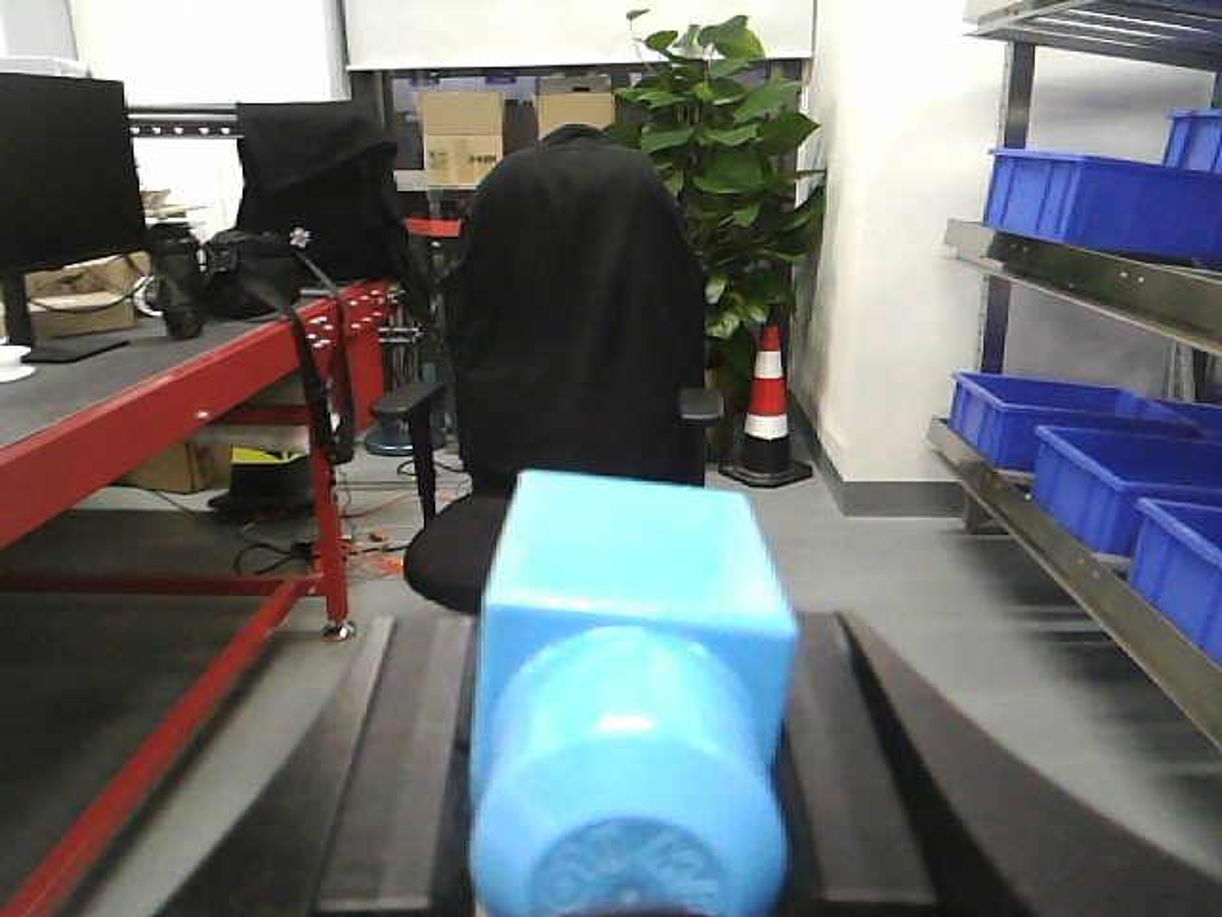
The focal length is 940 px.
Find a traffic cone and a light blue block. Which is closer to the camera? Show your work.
Traffic cone: pixel (766, 405), depth ≈ 301.8 cm
Light blue block: pixel (631, 631), depth ≈ 8.2 cm
Compare the depths: 8.2 < 301.8
Closer to the camera: light blue block
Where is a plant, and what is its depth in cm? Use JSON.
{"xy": [736, 134], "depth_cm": 272.3}
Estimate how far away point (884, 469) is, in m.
2.810
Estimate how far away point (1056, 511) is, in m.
1.998
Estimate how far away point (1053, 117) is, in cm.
244.9
